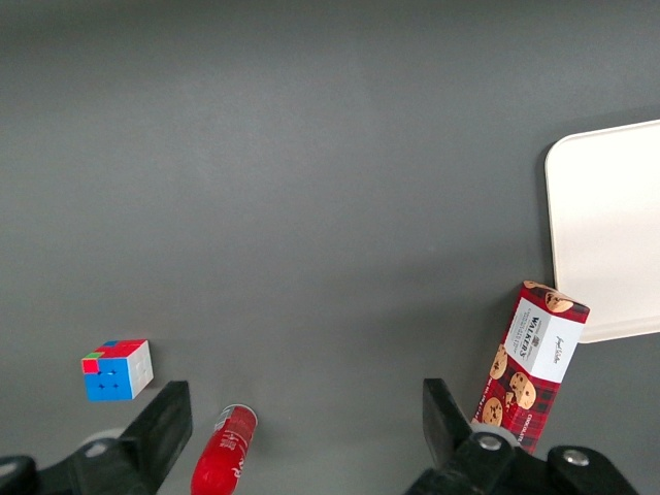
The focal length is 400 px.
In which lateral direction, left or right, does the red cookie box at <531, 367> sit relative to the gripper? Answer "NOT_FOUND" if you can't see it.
right

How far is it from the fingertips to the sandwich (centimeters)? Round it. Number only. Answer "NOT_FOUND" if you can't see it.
NOT_FOUND

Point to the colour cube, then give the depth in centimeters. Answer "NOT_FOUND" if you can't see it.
<117, 369>, 46 cm

